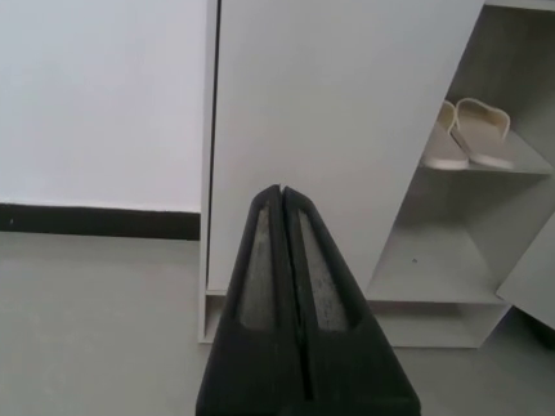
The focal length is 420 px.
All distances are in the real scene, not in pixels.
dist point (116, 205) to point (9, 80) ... 24.3 centimetres.
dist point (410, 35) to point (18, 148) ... 57.8 centimetres.
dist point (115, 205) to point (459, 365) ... 61.5 centimetres.
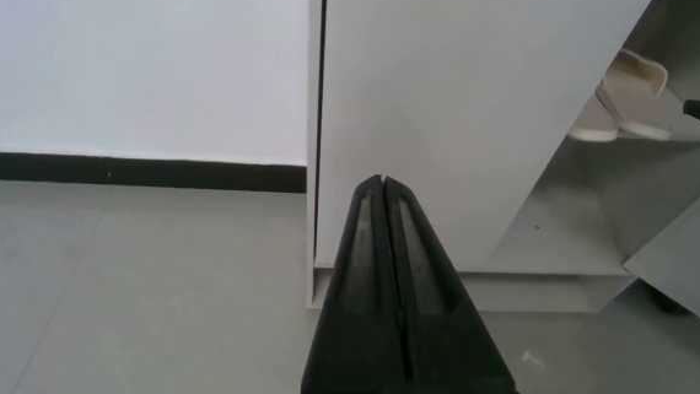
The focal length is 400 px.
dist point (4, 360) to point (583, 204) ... 79.3 centimetres.
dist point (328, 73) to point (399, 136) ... 8.2 centimetres.
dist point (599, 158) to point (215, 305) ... 59.1 centimetres.
